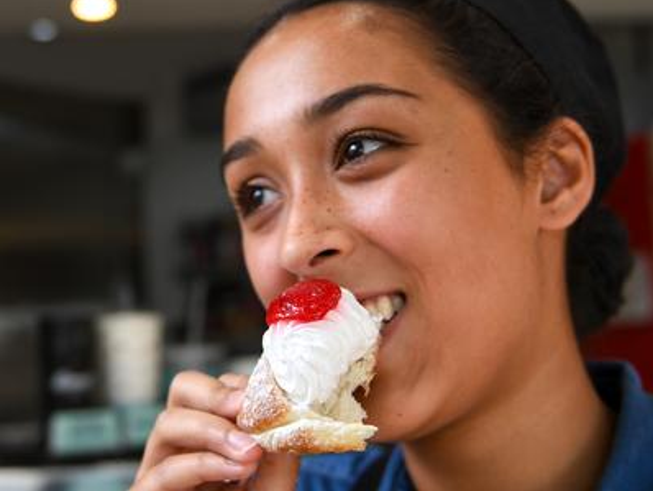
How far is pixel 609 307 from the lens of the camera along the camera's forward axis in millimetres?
1513

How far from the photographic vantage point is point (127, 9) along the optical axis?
3.40 m

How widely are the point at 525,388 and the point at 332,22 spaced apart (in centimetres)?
54

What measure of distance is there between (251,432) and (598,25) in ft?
16.0

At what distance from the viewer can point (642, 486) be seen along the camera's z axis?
3.94ft

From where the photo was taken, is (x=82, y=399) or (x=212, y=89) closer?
(x=82, y=399)

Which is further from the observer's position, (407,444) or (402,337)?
(407,444)

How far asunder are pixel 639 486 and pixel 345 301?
45cm

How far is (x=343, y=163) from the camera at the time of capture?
117 cm

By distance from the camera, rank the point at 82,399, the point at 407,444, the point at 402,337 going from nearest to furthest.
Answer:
1. the point at 402,337
2. the point at 407,444
3. the point at 82,399

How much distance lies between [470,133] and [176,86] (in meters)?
5.12

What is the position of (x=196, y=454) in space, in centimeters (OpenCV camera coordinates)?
(-16, 26, 118)

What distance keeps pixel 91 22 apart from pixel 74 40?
2179mm

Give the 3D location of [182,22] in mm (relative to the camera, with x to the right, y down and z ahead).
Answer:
(-543, -843, 3572)

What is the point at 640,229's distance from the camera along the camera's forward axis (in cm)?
474

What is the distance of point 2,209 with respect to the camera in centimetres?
520

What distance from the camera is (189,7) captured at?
3.45m

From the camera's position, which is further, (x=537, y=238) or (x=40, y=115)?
(x=40, y=115)

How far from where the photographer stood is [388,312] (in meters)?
1.12

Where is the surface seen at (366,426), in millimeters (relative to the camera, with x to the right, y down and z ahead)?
(44, 200, 1050)

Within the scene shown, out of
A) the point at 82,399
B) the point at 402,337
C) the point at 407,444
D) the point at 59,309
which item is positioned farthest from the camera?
the point at 59,309

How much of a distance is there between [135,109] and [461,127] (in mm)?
4961

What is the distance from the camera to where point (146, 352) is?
2.48 m
